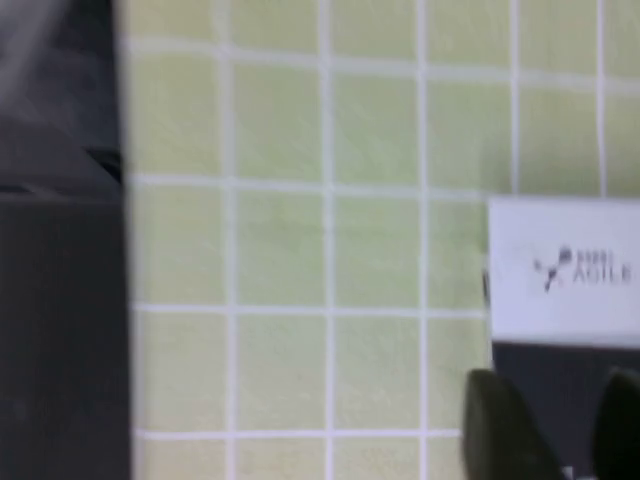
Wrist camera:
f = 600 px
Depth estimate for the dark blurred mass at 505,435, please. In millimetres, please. roughly 87 mm
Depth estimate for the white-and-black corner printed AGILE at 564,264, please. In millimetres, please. roughly 286 mm
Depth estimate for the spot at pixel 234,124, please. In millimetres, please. roughly 271 mm
